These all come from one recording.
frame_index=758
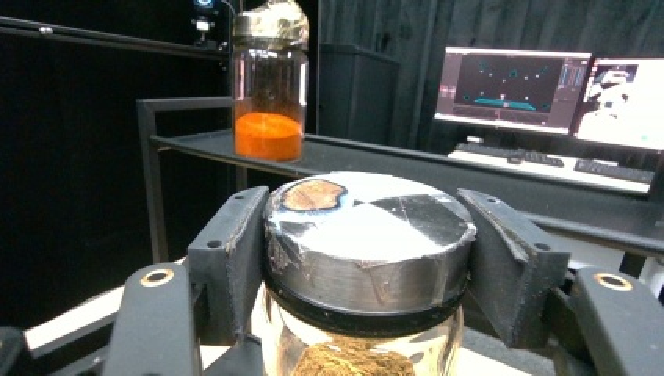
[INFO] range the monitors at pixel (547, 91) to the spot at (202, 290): 188 cm.
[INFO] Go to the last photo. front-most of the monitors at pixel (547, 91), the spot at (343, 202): The spot at (343, 202).
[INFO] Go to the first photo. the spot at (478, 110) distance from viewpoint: 171 cm.
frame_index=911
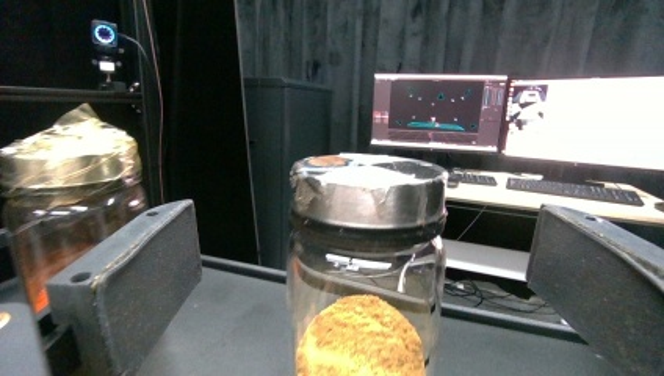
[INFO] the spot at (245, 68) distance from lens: 229 cm.
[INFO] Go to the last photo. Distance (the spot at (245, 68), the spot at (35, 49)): 135 cm.
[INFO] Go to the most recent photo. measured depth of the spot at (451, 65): 181 cm.
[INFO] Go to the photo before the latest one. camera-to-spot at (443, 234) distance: 8 cm.
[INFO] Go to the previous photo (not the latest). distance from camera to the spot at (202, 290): 7 cm.
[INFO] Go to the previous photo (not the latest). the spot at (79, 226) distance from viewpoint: 114 cm.
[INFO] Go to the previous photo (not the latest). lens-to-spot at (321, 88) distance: 161 cm.
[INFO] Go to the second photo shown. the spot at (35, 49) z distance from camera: 104 cm.
